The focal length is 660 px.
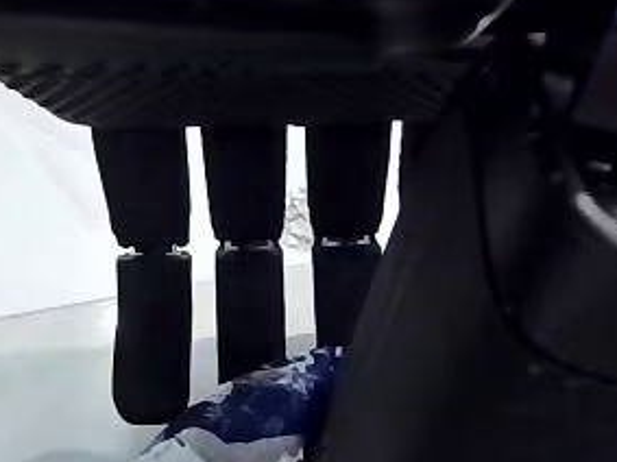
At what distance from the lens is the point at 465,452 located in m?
0.058

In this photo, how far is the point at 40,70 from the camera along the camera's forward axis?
7.0cm

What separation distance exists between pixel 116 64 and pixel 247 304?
7.9 cm

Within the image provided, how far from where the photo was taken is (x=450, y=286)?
0.054 metres

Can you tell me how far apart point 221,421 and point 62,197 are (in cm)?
21.0

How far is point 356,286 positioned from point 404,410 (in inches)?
2.78

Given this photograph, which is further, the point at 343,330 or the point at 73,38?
the point at 343,330

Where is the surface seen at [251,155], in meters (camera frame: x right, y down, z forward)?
(-0.010, -0.014, 0.127)

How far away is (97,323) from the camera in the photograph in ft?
0.698

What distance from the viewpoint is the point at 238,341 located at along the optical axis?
0.137m

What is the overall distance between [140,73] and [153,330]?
0.261 feet

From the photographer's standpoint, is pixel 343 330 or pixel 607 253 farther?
pixel 343 330

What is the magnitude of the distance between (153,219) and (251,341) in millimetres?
32

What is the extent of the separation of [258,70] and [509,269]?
33mm

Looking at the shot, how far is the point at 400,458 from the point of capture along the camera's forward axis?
6.2cm

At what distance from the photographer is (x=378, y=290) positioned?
66mm

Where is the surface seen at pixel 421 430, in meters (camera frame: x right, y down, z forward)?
(0.011, 0.019, 0.059)

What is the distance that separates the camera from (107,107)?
0.082 metres

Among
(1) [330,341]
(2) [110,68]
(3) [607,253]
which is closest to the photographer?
(3) [607,253]

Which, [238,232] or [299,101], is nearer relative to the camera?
[299,101]

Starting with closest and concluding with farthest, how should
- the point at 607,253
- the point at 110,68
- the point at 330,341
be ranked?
1. the point at 607,253
2. the point at 110,68
3. the point at 330,341

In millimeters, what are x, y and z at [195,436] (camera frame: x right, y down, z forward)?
(-18, 33, 103)

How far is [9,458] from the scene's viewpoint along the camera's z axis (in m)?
0.168
